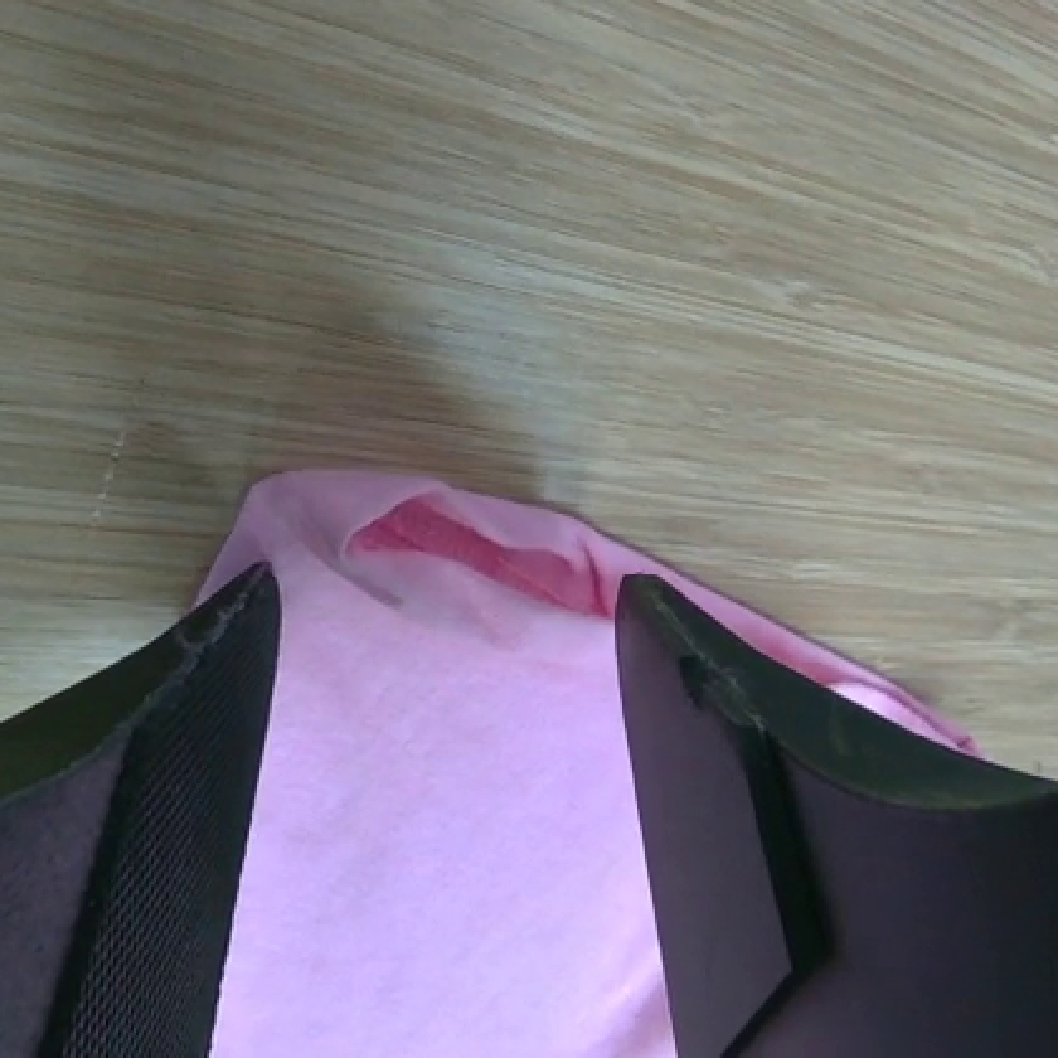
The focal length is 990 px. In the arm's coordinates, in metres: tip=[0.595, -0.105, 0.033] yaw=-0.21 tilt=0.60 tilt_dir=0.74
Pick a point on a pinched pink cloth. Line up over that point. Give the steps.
Pinched pink cloth: at (442, 900)
Spot straight below the gripper: (429, 549)
Error right in the image ≈ 0.003 m
Error up in the image ≈ -0.081 m
Image right, in the arm's axes = (cos(yaw), sin(yaw)) = (cos(-0.21), sin(-0.21)) = (0.978, -0.208)
Image up, in the arm's axes = (-sin(yaw), cos(yaw)) = (0.208, 0.978)
Move = error right × image right + error up × image up = 0.003 × (0.978, -0.208) + (-0.081) × (0.208, 0.978) = (-0.014, -0.080) m
Target = tip + move = (0.595, -0.105) + (-0.014, -0.080) = (0.581, -0.185) m
Length of the move = √((-0.014)² + (-0.080)²) = 0.081 m
Lined up already (within 0.02 m)? 0.081 ≥ 0.02, so no
